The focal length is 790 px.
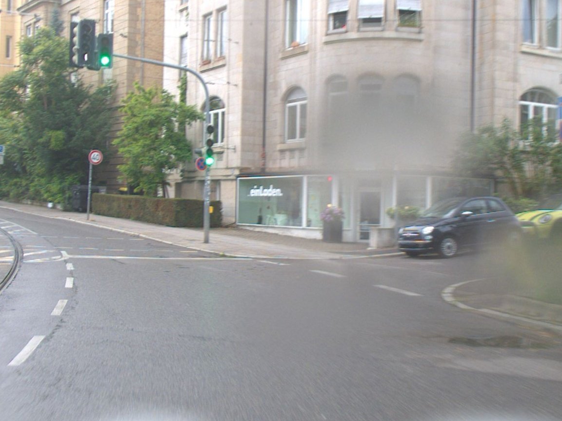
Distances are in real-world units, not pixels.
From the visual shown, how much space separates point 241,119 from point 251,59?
8.02 ft

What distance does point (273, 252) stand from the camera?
75.8 ft

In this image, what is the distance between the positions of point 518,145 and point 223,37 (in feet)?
45.3

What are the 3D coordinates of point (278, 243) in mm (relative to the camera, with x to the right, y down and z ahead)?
(-94, 1070, 26466)

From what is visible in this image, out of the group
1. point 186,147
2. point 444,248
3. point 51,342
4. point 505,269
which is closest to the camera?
point 51,342

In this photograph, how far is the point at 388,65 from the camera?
27.7m

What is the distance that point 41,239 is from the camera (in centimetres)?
2548

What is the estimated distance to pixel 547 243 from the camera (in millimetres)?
22013

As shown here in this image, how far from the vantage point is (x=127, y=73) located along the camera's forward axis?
46392mm

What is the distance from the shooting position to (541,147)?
26.4 metres

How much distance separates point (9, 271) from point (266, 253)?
27.9ft

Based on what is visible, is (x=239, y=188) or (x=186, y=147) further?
(x=186, y=147)

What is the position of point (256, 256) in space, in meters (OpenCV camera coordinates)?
(-0.69, 1.21, 22.11)

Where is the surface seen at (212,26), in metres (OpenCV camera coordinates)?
(-3.13, -8.08, 36.12)

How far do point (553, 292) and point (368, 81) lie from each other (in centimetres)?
1833

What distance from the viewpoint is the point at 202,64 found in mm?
35828

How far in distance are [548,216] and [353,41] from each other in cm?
965

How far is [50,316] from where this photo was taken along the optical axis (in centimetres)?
1046

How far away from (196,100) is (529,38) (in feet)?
49.0

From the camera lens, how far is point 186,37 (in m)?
40.1

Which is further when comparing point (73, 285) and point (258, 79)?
point (258, 79)

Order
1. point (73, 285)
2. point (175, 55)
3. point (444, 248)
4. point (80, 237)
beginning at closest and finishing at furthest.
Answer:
point (73, 285) < point (444, 248) < point (80, 237) < point (175, 55)

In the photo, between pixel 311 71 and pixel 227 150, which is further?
pixel 227 150
